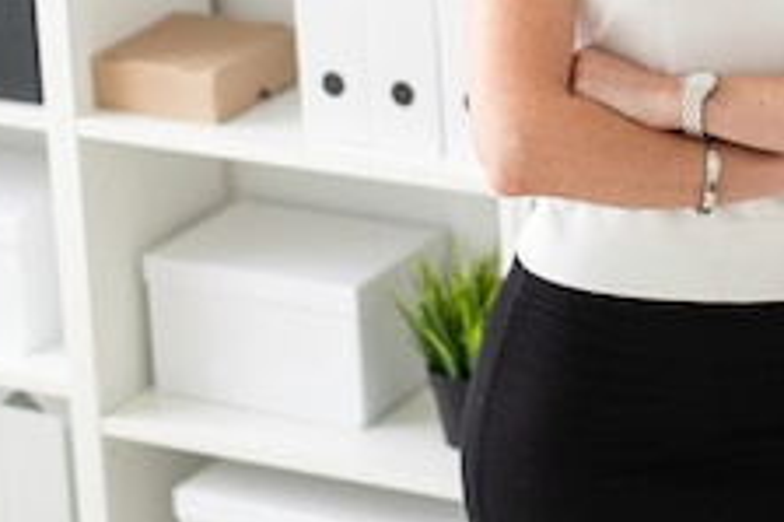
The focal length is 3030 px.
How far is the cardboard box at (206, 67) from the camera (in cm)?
351.2
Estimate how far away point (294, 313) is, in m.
3.58
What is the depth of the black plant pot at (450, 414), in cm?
342.6
